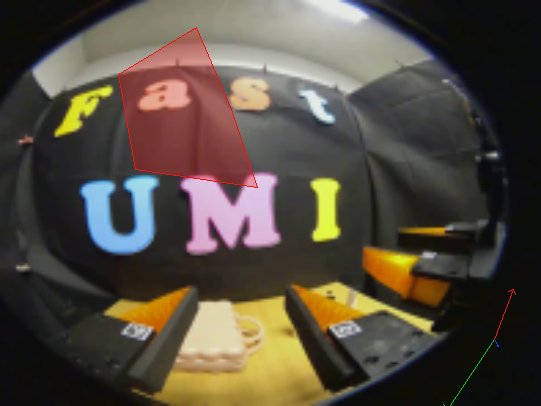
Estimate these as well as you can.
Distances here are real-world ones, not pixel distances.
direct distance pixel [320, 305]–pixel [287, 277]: 680 mm
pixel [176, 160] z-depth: 583 mm
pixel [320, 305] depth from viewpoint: 105 mm
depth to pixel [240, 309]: 653 mm
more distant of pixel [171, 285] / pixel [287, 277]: pixel [287, 277]
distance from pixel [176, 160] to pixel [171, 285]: 551 mm
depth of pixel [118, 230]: 483 mm
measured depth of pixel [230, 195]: 647 mm
